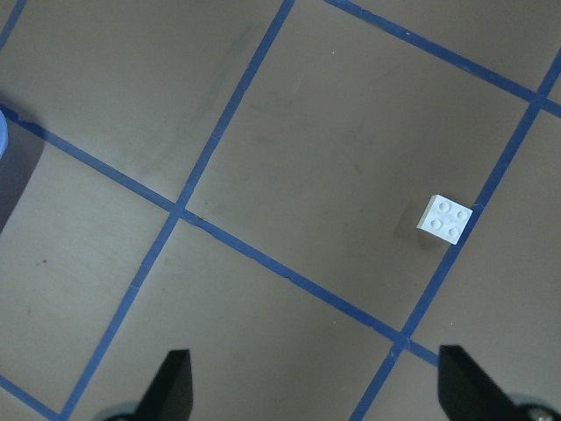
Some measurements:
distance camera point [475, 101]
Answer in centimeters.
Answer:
It's 35.6 centimeters away.
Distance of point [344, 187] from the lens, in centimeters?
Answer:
It's 36.9 centimeters away.
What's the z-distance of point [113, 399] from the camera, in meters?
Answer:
About 0.394 meters.
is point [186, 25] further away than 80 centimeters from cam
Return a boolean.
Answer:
False
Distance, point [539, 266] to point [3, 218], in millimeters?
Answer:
Best guess: 505 millimeters.
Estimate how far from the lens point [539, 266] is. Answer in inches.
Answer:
Roughly 13.8 inches from the viewpoint.
